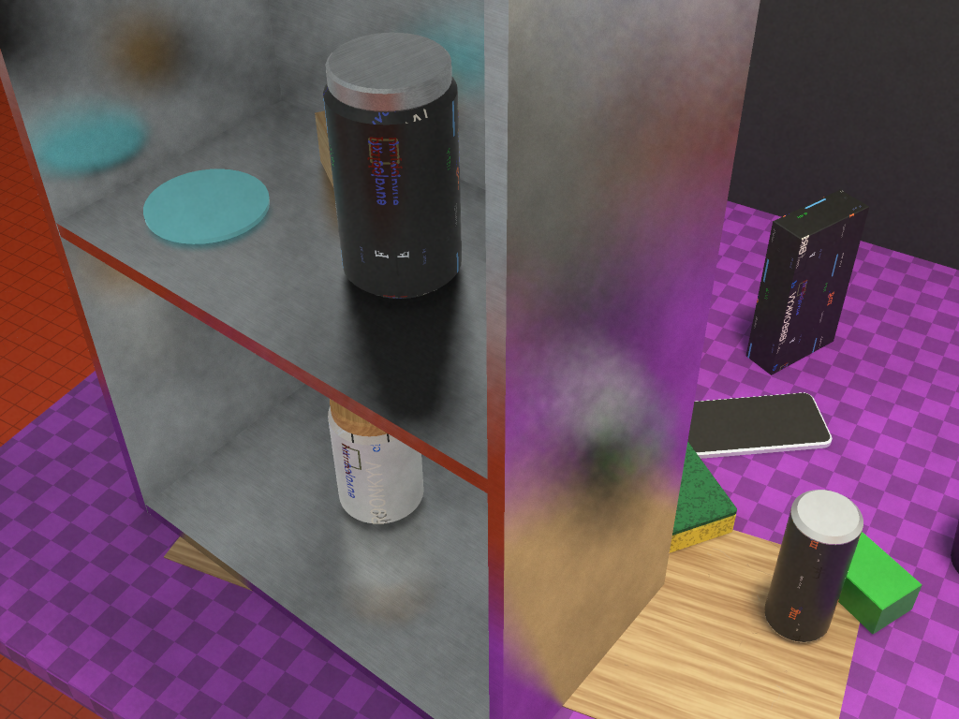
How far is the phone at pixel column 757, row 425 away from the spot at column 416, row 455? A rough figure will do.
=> It's about 0.35 m.
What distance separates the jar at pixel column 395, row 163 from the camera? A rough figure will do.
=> I'd estimate 0.67 m.
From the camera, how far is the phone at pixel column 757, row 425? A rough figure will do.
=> It's roughly 1.09 m from the lens.
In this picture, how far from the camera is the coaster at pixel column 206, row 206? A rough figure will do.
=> I'd say 0.82 m.
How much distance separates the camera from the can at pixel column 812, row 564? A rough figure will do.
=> I'd estimate 0.85 m.
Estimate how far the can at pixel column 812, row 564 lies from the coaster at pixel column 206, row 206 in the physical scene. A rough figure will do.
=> My estimate is 0.52 m.
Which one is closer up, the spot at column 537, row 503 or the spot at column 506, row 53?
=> The nearer one is the spot at column 506, row 53.
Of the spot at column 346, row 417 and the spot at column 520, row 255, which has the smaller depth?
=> Pretty sure it's the spot at column 520, row 255.
